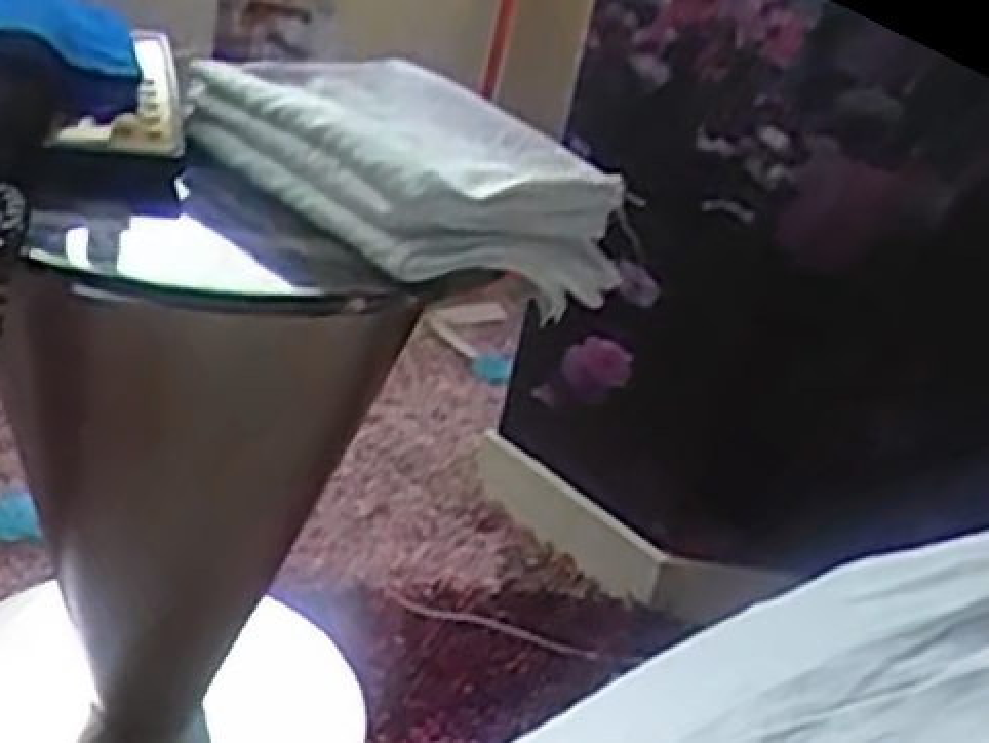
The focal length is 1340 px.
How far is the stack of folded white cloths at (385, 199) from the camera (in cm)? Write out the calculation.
Opposite edges: (194, 60), (604, 298)
True size ≈ 28.7 cm
Size in the image = √((604 - 194)² + (298 - 60)²) = 474 px
Distance = focal length × true size / size in the image = 1340 × 28.7 / 474 = 81.1 cm
